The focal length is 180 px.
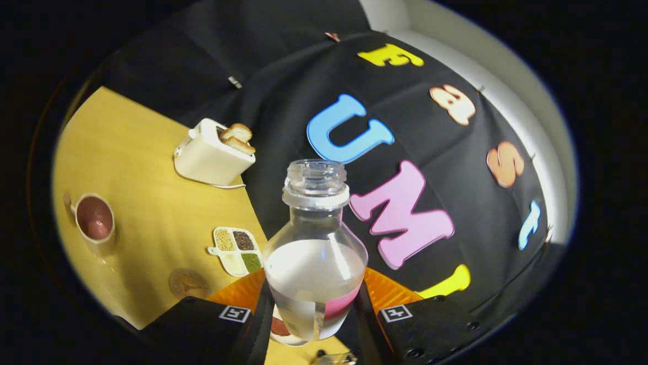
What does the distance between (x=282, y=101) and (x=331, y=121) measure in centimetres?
29.6

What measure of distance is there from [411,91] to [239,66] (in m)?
0.953

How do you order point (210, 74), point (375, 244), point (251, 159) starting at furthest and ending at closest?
point (210, 74)
point (375, 244)
point (251, 159)

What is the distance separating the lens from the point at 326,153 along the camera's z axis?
693 mm

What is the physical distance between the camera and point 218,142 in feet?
1.286

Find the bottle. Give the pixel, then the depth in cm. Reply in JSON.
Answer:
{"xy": [316, 256], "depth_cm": 8.3}

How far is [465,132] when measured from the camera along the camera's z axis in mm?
603

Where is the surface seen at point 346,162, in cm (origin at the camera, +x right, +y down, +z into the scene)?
(8.6, -8.8, 67.0)

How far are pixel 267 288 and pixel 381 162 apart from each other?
62.7 cm

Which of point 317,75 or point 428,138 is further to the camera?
point 317,75

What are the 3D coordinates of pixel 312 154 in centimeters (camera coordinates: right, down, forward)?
(-4.6, -12.7, 70.4)

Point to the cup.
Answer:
(94,220)

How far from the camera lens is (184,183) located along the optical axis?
397 millimetres

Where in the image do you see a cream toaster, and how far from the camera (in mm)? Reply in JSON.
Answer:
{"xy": [213, 154], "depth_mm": 401}

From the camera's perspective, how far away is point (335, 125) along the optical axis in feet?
2.342

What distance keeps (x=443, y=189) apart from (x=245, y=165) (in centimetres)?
70.0

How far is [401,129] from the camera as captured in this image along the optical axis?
2.162 feet

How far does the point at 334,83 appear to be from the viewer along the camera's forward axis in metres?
0.771

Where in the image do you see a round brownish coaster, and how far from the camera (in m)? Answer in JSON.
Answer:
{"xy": [188, 283], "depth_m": 0.210}

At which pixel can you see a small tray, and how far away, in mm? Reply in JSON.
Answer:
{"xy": [236, 250], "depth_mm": 392}

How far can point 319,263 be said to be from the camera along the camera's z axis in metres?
0.081

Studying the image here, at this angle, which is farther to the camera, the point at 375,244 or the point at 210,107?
the point at 210,107
